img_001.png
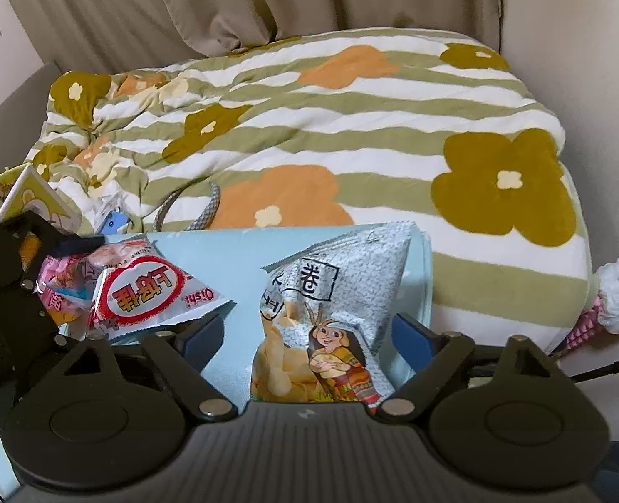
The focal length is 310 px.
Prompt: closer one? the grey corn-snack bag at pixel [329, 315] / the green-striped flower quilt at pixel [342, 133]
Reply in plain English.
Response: Going with the grey corn-snack bag.

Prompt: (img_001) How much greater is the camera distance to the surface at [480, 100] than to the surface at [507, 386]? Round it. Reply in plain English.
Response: My estimate is 49 centimetres.

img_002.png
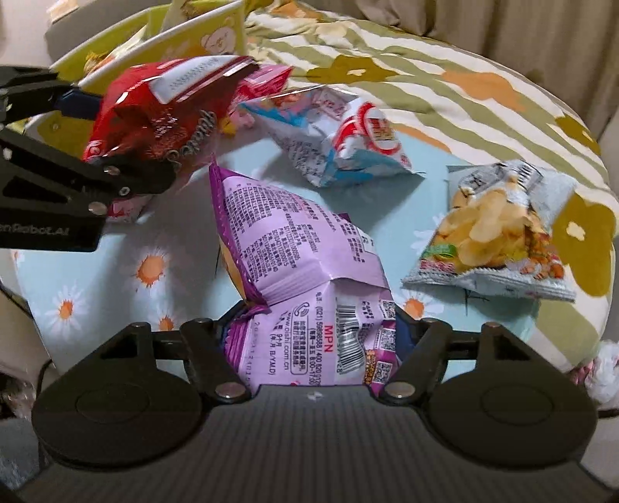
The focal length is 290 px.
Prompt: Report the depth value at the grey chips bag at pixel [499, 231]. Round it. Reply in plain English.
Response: Somewhere near 14 centimetres.

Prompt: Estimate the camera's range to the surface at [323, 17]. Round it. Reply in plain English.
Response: 100 centimetres or so.

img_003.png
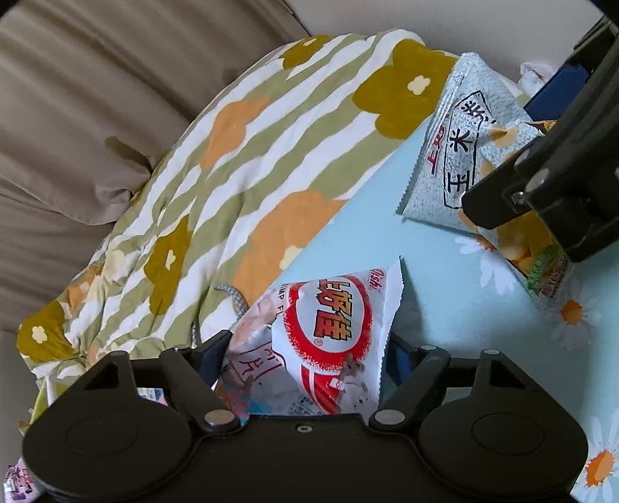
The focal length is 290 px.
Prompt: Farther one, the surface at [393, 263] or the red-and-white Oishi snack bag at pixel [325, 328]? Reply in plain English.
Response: That's the surface at [393, 263].

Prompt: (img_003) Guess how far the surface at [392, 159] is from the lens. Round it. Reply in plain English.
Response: The camera is 20 centimetres from the surface at [392, 159].

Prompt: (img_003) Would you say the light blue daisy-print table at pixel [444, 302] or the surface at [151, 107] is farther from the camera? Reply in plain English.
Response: That's the surface at [151, 107].

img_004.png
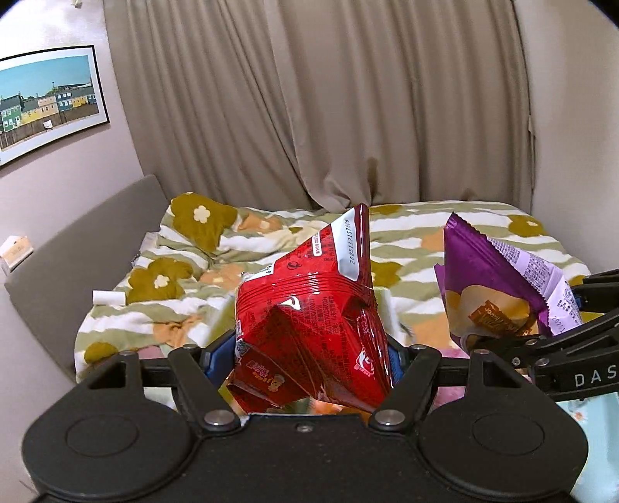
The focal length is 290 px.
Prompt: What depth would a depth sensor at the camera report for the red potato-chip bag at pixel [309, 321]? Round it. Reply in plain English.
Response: 12 centimetres, roughly.

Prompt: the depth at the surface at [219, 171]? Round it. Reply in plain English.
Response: 147 centimetres.

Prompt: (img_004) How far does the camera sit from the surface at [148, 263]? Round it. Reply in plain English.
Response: About 109 centimetres.

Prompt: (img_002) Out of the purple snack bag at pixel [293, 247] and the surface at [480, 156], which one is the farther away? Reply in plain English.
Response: The surface at [480, 156] sits farther back.

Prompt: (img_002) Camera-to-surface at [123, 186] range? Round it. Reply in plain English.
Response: Roughly 10 centimetres from the viewpoint.

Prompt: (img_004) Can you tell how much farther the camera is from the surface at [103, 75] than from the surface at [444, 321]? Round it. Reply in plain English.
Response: Roughly 32 centimetres.

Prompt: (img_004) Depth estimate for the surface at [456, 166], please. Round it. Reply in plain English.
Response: The camera is 124 centimetres from the surface at [456, 166].

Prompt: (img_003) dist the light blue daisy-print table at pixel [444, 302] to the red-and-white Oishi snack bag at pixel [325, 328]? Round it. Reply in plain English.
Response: 8 centimetres or so.

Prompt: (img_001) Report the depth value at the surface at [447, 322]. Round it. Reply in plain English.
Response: Close to 39 centimetres.

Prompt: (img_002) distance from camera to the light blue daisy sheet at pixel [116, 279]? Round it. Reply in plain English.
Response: Maybe 20 centimetres.

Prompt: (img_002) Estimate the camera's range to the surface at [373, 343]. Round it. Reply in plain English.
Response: Depth: 10 centimetres.

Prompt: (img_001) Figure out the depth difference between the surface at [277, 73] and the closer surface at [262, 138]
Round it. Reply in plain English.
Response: 18 centimetres, approximately.

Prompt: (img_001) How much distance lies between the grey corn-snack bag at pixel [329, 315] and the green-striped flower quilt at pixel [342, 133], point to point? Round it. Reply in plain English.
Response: That's roughly 54 centimetres.

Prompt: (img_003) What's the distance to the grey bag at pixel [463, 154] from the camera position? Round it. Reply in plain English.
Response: Looks like 12 centimetres.

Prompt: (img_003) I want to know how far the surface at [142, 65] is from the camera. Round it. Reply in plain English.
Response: Roughly 78 centimetres.

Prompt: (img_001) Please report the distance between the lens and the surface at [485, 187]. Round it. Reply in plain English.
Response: Looks like 44 centimetres.

